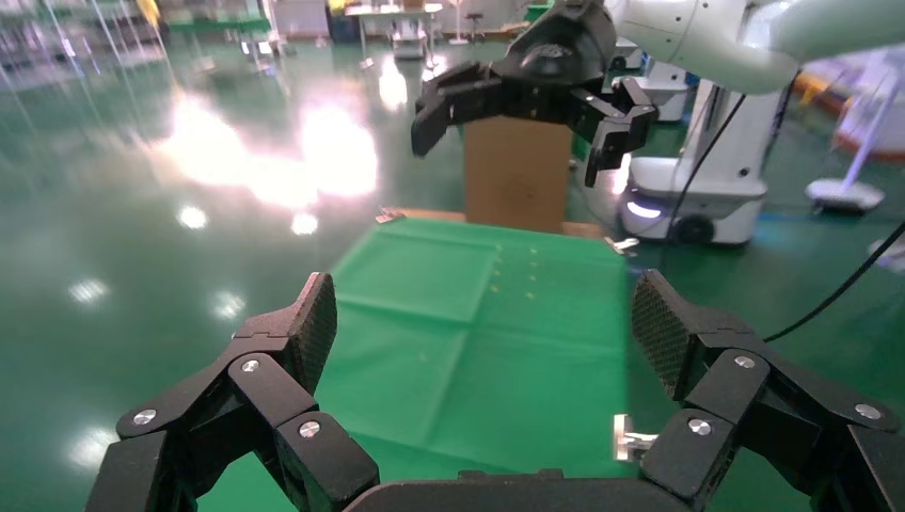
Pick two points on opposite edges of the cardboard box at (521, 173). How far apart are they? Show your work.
Real size ~ 42.0 cm
Opposite edges: (465, 168), (569, 179)
Apparent size = sqrt((569 - 465)**2 + (179 - 168)**2) = 105 px
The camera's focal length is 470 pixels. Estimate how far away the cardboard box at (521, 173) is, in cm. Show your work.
Distance from the camera = focal length * real size / apparent size = 470 * 42.0 / 105 = 188.0 cm
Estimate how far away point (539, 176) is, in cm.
186.0
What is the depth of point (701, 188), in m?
2.138
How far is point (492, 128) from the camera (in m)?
1.784
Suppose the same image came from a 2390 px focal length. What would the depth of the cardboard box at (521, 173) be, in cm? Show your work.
Distance from the camera = focal length * real size / apparent size = 2390 * 42.0 / 105 = 956.0 cm
